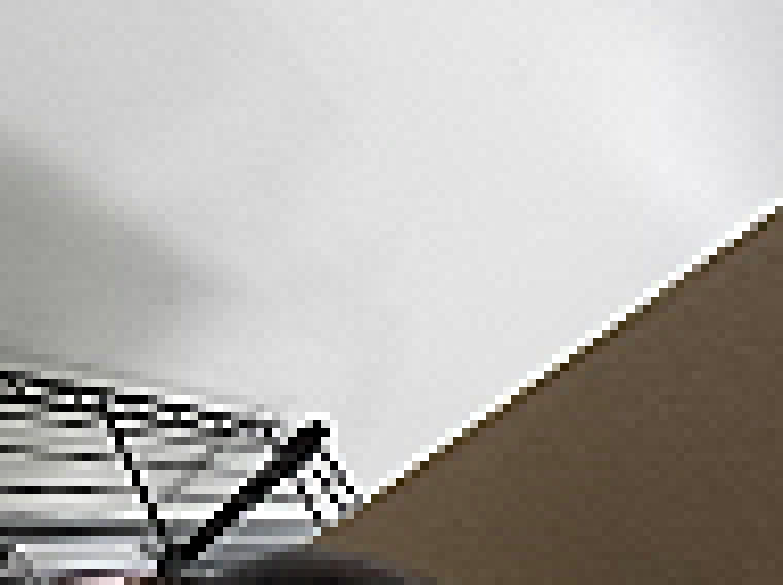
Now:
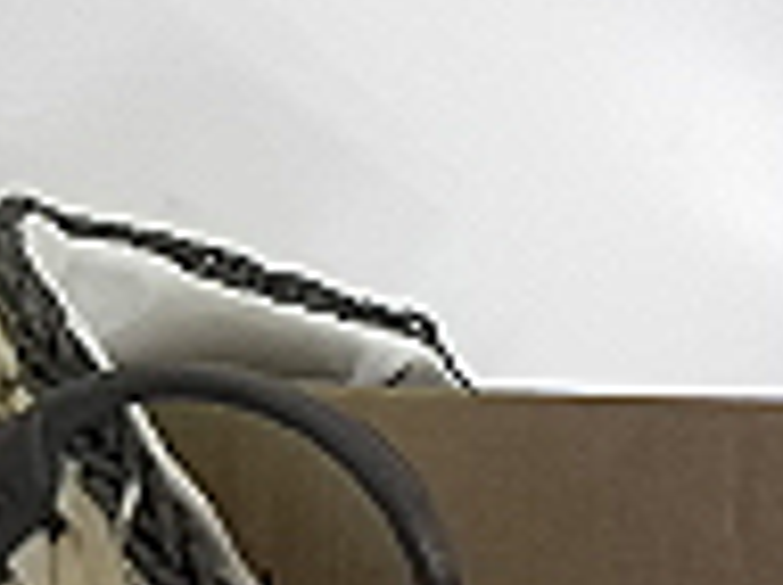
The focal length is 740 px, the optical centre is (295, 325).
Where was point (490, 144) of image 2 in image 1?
[324, 76]
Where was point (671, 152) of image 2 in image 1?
[516, 92]
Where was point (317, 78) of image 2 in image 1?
[128, 0]
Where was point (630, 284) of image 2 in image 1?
[486, 222]
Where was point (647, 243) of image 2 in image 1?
[499, 182]
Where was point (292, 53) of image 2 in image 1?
out of view
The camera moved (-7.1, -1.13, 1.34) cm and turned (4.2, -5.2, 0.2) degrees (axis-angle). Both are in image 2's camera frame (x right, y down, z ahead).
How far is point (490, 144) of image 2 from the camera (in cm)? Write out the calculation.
Same point in image 1: (324, 76)
Lens distortion: small
Without the rotation = (324, 76) rotated by (-4.2, 5.2, -0.2) degrees = (390, 133)
Disparity in x = 390 − 490 = -100 px
Pixels from centre = 390 − 295 = 95 px
Depth = (focal length × move right − pixels from centre × move ahead) / disparity = (740 × (-7.1) − 95 × 1.34) / (-100) = (-5254 − 127.3) / (-100) = -5381.3 / (-100) = 53.8 cm
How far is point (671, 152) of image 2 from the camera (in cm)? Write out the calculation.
Same point in image 1: (516, 92)
Lens distortion: small
Without the rotation = (516, 92) rotated by (-4.2, 5.2, -0.2) degrees = (585, 143)
Disparity in x = 585 − 671 = -86 px
Pixels from centre = 585 − 295 = 290 px
Depth = (focal length × move right − pixels from centre × move ahead) / disparity = (740 × (-7.1) − 290 × 1.34) / (-86) = (-5254 − 388.6) / (-86) = -5642.6 / (-86) = 65.6 cm
